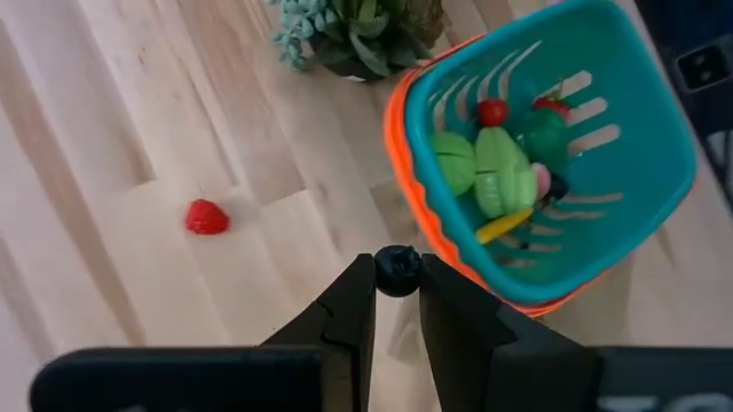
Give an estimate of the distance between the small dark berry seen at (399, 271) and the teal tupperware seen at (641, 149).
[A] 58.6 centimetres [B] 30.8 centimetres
B
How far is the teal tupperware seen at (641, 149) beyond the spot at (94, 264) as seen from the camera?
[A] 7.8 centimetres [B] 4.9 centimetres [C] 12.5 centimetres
A
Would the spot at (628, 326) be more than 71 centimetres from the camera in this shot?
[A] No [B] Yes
A
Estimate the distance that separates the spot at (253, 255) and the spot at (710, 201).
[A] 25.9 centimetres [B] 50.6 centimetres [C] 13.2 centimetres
B
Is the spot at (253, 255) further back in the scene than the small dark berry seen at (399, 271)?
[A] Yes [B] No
A
